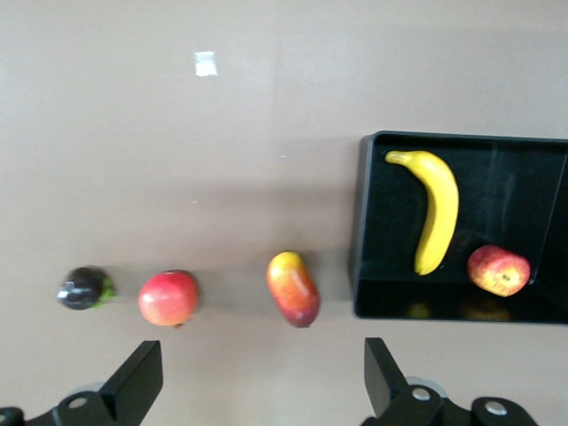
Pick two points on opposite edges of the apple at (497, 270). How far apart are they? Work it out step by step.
True size ≈ 6.4 cm
Edges: (489, 292), (506, 250)
Apparent size = √((506 - 489)² + (292 - 250)²) = 45 px
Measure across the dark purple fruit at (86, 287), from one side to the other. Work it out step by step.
True size ≈ 6.1 cm
Edges: (86, 267), (86, 309)
Apparent size = 309 - 267 = 42 px
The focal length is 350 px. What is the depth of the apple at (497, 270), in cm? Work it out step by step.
Distance from the camera = focal length × true size / apparent size = 350 × 6.4 / 45 = 49.8 cm
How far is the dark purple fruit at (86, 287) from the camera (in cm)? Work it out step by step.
Distance from the camera = focal length × true size / apparent size = 350 × 6.1 / 42 = 50.8 cm
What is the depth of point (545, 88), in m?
0.47
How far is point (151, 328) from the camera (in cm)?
56.7
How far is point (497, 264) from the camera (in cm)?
47.7
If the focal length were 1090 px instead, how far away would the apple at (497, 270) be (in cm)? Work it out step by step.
Distance from the camera = focal length × true size / apparent size = 1090 × 6.4 / 45 = 155.0 cm
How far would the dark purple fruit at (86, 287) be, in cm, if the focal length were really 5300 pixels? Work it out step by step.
Distance from the camera = focal length × true size / apparent size = 5300 × 6.1 / 42 = 769.8 cm
